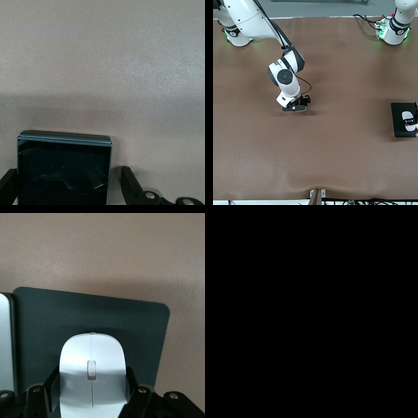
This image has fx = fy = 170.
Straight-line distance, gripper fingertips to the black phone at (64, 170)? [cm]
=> 3.7 cm
